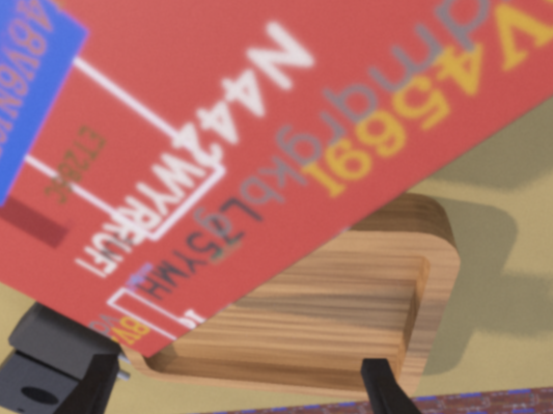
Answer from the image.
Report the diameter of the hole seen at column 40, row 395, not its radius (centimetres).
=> 2.4
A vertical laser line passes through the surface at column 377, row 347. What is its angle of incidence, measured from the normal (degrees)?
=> 0
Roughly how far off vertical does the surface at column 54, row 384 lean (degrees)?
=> 90
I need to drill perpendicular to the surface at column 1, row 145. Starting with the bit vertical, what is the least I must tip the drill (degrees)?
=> 0
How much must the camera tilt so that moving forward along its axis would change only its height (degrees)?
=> 40
